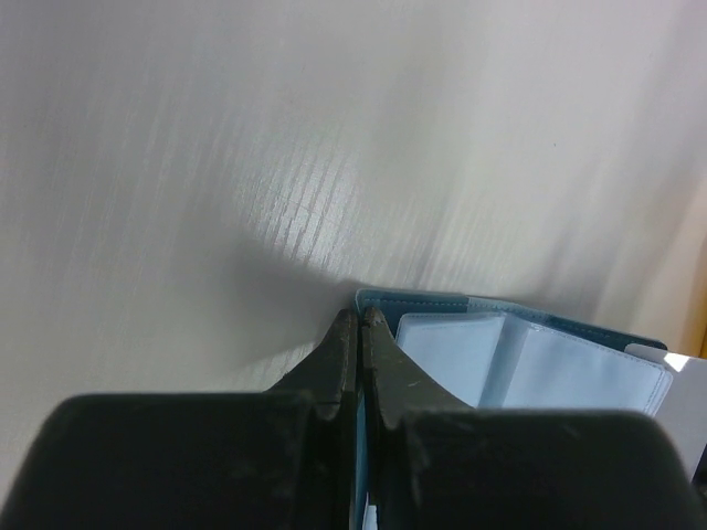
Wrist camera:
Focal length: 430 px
> Given pixel column 192, row 244 and the card holder at column 519, row 359, return the one farther from the camera.
the card holder at column 519, row 359
> Please give distance of pixel column 46, row 336 from the card holder at column 519, row 359. In centimetres, please.
17.5 cm
> What's the distance to pixel column 76, row 445 from the camera position (centimetres)?
3.2 cm
